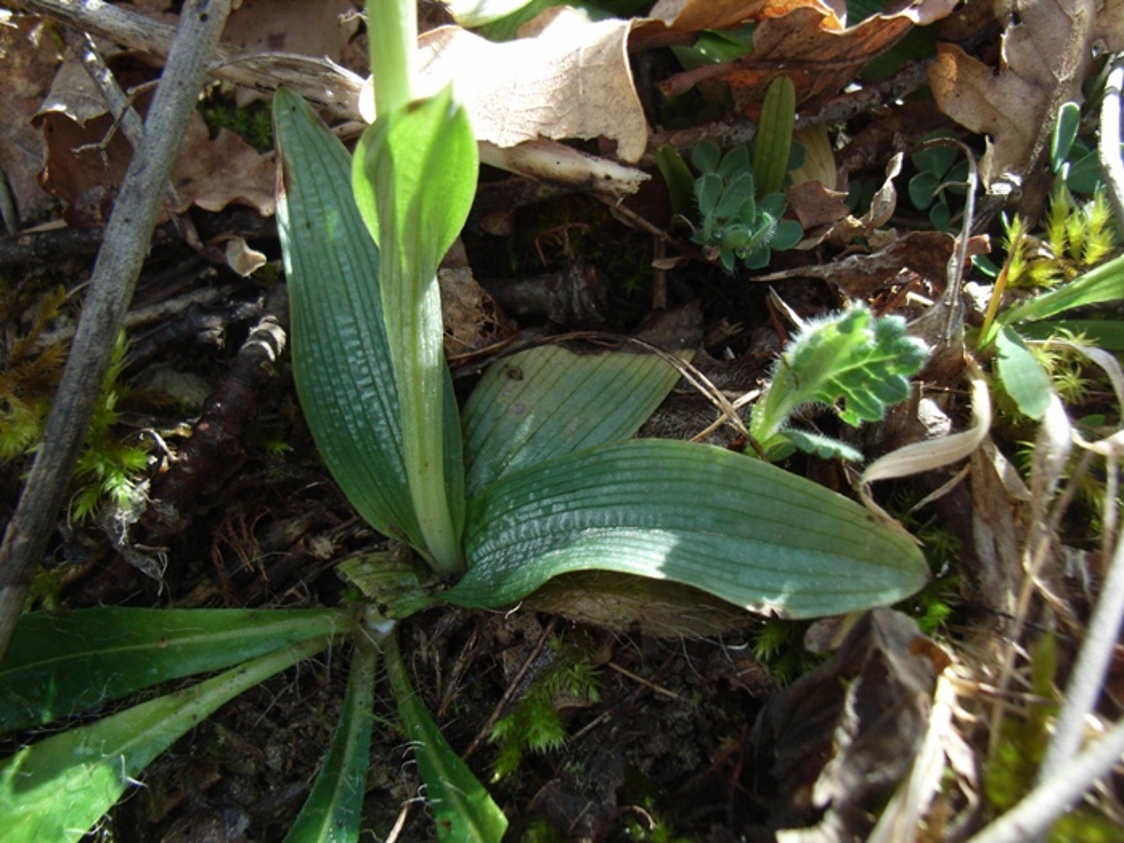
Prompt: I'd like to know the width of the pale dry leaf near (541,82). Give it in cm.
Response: roughly 2.0 cm

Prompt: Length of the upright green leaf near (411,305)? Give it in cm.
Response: roughly 5.8 cm

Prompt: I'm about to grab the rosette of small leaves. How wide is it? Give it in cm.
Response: roughly 1.6 cm

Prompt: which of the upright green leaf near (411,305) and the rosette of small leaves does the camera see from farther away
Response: the rosette of small leaves

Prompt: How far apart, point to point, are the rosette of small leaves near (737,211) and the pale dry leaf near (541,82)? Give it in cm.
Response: roughly 3.7 cm

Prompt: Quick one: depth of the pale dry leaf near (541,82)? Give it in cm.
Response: roughly 16.9 cm

